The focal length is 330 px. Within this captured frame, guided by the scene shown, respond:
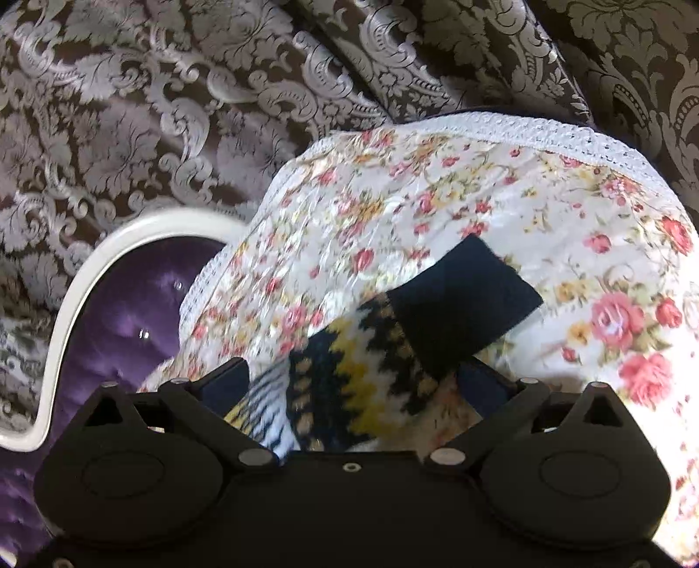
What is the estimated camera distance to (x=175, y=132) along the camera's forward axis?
1.106ft

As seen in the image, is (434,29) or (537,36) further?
(434,29)

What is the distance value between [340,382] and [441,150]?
0.671 feet

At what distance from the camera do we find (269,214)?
0.400 meters

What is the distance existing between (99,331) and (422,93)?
545 mm

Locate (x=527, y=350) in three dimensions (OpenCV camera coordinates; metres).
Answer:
(0.075, 0.027, 0.124)

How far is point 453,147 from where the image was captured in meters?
0.248

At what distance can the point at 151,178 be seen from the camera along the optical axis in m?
0.369

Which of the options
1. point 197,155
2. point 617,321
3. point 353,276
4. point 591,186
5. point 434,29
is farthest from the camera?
point 197,155

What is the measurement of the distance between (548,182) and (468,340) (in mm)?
113

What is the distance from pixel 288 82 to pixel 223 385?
0.369m

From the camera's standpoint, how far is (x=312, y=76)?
0.328 metres

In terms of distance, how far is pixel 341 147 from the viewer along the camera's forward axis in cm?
36.7

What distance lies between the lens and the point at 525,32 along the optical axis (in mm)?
159

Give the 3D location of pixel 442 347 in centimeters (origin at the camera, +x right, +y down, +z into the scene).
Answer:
(4.2, 2.9, 14.9)

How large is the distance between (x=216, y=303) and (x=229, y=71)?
0.976 feet

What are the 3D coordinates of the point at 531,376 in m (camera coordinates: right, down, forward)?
(0.073, 0.037, 0.116)

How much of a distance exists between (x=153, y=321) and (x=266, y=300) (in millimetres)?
239

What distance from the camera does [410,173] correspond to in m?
0.262

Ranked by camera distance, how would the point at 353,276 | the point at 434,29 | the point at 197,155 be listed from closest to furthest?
the point at 353,276, the point at 434,29, the point at 197,155

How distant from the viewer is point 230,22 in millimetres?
259

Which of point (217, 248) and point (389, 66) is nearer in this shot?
point (389, 66)

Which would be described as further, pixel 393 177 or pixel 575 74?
pixel 393 177
